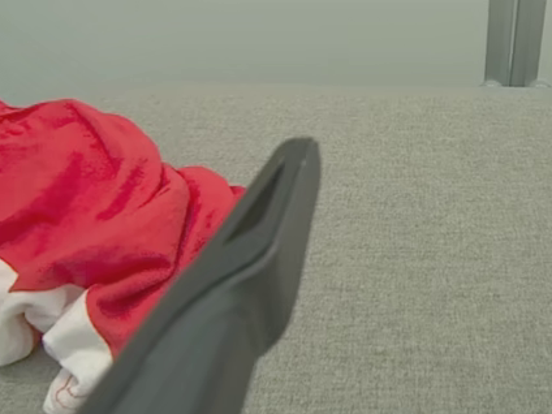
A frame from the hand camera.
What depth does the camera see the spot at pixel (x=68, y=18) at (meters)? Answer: Looks like 0.868 meters.
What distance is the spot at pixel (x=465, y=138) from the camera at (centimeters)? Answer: Somewhere near 41.3 centimeters.
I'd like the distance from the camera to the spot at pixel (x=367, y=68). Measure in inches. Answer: About 32.9 inches.
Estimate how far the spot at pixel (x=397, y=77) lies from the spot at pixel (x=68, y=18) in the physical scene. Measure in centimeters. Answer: I get 42.9 centimeters.
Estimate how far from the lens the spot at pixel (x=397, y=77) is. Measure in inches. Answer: Close to 32.9 inches.
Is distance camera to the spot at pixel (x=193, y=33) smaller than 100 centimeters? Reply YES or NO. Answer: YES.
